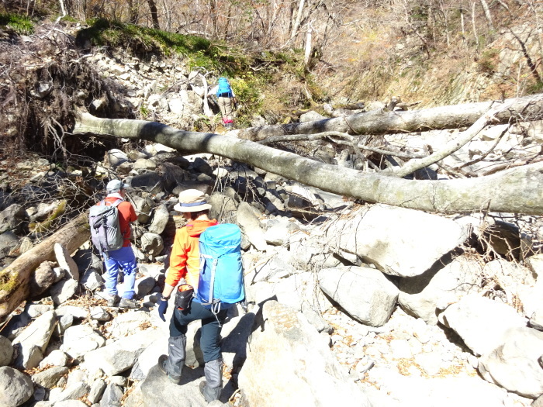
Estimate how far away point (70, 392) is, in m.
2.91
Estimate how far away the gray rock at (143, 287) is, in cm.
441.0
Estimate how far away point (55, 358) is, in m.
3.18
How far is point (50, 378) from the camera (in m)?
3.01
